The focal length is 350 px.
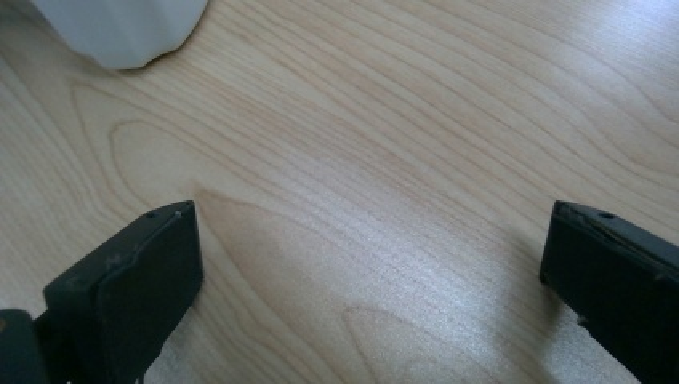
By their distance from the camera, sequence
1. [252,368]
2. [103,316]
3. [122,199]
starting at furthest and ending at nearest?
1. [122,199]
2. [252,368]
3. [103,316]

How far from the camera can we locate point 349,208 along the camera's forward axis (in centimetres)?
10.6

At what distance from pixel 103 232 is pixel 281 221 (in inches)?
2.08

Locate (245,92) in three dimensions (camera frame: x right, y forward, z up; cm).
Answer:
(-3.4, 12.6, 3.6)

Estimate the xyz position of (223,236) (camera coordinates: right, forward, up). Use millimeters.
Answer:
(-34, 102, -13)

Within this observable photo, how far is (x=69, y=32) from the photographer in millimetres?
103

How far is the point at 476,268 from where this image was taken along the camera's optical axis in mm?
98

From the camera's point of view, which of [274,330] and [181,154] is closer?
[274,330]

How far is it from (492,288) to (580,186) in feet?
0.151

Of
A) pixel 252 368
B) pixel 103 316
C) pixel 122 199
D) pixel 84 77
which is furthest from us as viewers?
pixel 84 77

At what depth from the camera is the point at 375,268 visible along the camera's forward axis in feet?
0.322

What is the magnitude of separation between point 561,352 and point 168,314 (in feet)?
0.310

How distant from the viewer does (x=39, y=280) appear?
3.81 inches

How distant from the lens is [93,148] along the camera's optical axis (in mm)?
116

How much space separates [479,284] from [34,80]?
6.71 inches

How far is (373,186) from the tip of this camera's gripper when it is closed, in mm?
9

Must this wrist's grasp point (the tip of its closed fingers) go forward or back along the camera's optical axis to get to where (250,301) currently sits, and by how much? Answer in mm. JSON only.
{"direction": "back", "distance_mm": 18}

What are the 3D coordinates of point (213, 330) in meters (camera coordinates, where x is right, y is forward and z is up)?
(-0.033, 0.091, -0.037)

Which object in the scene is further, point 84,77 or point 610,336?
point 84,77

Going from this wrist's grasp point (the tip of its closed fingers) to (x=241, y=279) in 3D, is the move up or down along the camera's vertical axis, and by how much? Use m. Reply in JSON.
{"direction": "down", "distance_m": 0.018}

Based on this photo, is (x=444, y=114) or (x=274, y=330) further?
(x=444, y=114)

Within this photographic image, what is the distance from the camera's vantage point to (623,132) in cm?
11.7

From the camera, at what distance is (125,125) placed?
12.0cm

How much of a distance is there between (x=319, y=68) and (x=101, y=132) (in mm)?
80

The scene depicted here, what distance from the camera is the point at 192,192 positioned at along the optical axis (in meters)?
0.108

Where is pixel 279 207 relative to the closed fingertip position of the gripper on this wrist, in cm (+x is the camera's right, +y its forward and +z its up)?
(-2.7, -0.6, 0.2)
